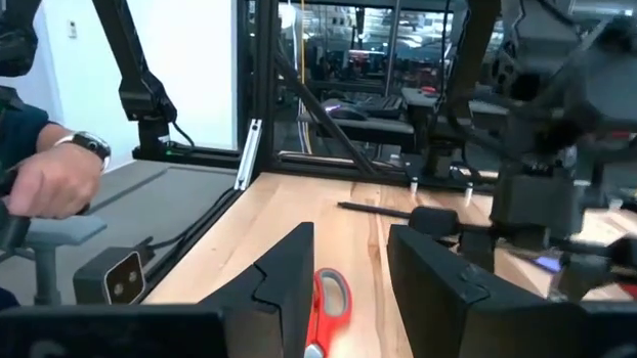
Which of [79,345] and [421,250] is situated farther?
[421,250]

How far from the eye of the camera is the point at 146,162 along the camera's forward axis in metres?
0.742

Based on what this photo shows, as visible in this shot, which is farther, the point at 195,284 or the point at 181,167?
the point at 181,167

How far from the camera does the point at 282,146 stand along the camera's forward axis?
2.422 feet

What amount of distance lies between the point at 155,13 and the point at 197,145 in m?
2.742

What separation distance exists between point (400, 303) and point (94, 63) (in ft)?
10.455

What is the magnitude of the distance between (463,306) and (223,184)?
2.004 feet

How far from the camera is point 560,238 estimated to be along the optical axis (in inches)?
10.38

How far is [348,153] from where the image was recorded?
0.667m

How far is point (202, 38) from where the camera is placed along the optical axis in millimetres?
3063

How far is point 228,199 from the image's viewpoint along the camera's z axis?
1.804 ft

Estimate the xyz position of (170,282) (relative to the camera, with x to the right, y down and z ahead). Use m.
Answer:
(-0.149, 0.105, 0.337)

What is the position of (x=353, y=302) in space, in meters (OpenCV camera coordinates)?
(0.035, 0.122, 0.330)

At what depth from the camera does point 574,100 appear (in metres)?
0.236

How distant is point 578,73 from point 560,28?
10.2 cm

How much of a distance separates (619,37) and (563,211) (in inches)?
5.14

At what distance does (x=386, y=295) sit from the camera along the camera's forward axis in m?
0.343

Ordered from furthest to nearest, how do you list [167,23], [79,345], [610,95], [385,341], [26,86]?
[167,23] > [26,86] > [385,341] > [610,95] > [79,345]

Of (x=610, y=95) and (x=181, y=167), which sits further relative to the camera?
(x=181, y=167)

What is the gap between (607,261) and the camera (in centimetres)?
25.9

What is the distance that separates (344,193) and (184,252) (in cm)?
30.5

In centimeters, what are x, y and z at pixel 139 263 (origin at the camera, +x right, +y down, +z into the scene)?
(-16.1, 7.6, 30.1)

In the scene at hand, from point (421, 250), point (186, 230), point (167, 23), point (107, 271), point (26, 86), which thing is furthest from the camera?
point (167, 23)
